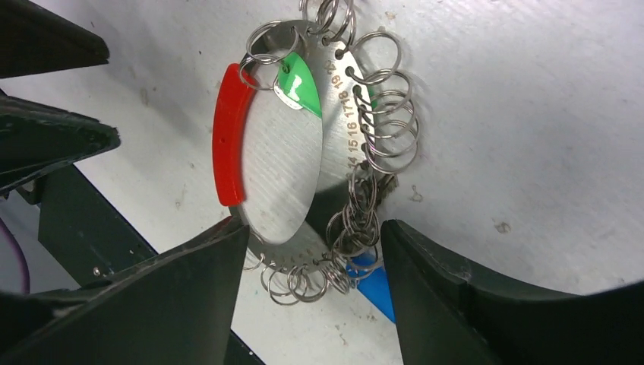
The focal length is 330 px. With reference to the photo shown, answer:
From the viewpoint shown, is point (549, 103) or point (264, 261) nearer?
point (549, 103)

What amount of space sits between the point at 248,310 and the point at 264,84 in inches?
6.07

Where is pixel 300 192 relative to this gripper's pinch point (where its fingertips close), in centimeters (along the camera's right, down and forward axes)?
(-0.7, -1.3, 2.6)

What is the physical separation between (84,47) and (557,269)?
0.824 feet

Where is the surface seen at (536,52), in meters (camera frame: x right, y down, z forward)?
(0.074, -0.044, 0.111)

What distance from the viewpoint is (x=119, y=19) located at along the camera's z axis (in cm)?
19.2

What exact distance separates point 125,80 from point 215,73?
0.075 metres

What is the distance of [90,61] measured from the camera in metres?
0.182

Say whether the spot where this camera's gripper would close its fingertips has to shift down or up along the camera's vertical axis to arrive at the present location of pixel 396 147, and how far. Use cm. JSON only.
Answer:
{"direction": "up", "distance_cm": 3.3}

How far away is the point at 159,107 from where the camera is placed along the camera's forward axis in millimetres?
202

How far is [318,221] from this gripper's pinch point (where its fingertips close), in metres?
0.026

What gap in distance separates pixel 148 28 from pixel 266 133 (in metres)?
0.093

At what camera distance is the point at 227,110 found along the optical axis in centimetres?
17.3

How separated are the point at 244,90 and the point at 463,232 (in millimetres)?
123

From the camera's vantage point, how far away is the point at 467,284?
0.070 m

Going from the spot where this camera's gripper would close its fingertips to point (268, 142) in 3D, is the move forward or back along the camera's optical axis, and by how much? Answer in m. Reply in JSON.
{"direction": "forward", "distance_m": 0.024}

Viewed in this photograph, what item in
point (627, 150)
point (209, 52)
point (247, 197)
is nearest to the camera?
point (627, 150)

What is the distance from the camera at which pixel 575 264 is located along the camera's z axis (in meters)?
0.128

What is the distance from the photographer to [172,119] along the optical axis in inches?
7.87

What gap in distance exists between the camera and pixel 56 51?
0.564 feet

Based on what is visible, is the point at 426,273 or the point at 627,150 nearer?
the point at 426,273

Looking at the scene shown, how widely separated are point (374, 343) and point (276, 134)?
0.129m

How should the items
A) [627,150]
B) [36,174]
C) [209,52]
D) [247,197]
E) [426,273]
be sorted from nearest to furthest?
[426,273], [627,150], [36,174], [209,52], [247,197]

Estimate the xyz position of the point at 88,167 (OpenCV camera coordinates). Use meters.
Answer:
(-0.185, -0.011, 0.261)

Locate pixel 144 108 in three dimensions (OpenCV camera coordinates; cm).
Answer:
(-11.1, -4.7, 20.8)

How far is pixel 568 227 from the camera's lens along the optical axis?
125 millimetres

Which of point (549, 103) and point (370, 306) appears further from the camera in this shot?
point (370, 306)
